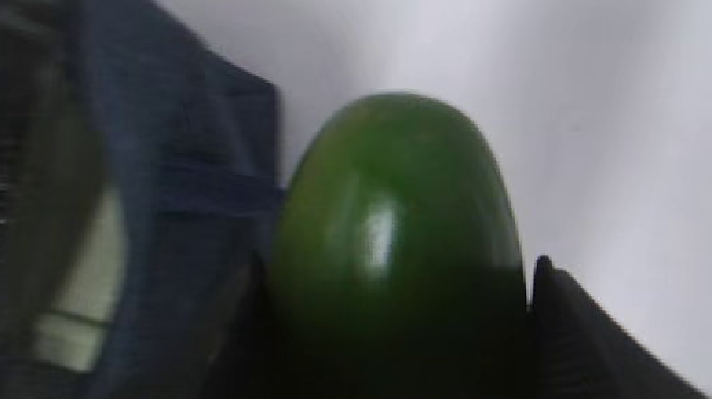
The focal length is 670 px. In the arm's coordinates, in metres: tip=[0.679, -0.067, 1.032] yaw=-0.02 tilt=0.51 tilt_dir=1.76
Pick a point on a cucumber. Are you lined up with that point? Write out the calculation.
Cucumber: at (401, 322)
Spot straight below the gripper: (400, 313)
Offset right in the image ≈ 0.002 m
Offset up in the image ≈ 0.001 m
Image right, in the arm's axes = (cos(yaw), sin(yaw)) = (cos(-0.02), sin(-0.02)) = (1.000, -0.020)
Image up, in the arm's axes = (-sin(yaw), cos(yaw)) = (0.020, 1.000)
Move = offset right × image right + offset up × image up = 0.002 × (1.000, -0.020) + 0.001 × (0.020, 1.000) = (0.002, 0.001) m
New position = tip + move = (0.679, -0.067) + (0.002, 0.001) = (0.681, -0.066) m
Distance to move = √(0.002² + 0.001²) = 0.002 m
Lined up (within 0.02 m)? 0.002 < 0.02, so yes
